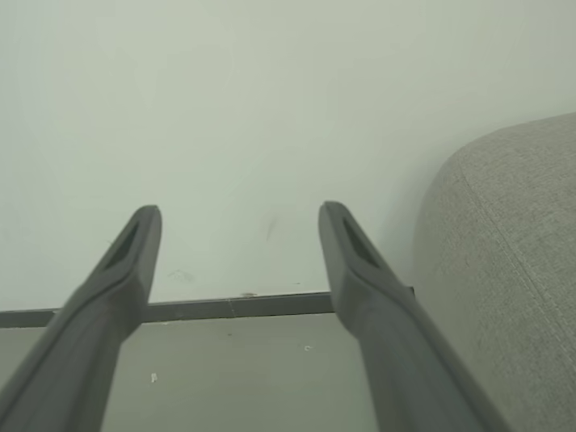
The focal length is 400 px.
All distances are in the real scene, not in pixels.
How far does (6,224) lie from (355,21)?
59.0cm

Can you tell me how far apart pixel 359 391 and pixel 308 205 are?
0.842ft

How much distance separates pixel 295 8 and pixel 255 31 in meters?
0.045

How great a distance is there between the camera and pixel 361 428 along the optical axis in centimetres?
53.0

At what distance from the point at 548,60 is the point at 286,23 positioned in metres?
0.254

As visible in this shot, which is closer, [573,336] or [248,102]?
[573,336]

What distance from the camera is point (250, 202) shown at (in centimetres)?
54.6

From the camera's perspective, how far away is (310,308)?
672 millimetres

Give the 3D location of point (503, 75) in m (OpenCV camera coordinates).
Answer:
(0.212, -0.141, 0.435)

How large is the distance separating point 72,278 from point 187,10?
0.503 m

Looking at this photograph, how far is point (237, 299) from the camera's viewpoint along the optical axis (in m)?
0.673

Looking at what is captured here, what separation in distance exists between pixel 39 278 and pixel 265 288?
0.408 meters

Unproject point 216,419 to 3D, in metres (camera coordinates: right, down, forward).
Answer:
(-0.099, 0.281, 0.557)

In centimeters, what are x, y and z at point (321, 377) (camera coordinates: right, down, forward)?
(4.6, 22.6, 59.0)

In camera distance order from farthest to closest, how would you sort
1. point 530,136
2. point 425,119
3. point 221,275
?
point 221,275 > point 425,119 > point 530,136

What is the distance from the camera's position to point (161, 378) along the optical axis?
62.1cm

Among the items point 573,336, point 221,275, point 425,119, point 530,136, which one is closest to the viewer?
point 573,336

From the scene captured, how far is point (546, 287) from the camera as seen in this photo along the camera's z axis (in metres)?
0.262

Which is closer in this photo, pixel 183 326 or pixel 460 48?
pixel 460 48

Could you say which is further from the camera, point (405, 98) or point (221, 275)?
point (221, 275)

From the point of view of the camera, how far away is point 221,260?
0.619 meters

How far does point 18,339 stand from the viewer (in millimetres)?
728

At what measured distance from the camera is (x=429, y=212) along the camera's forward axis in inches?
16.52
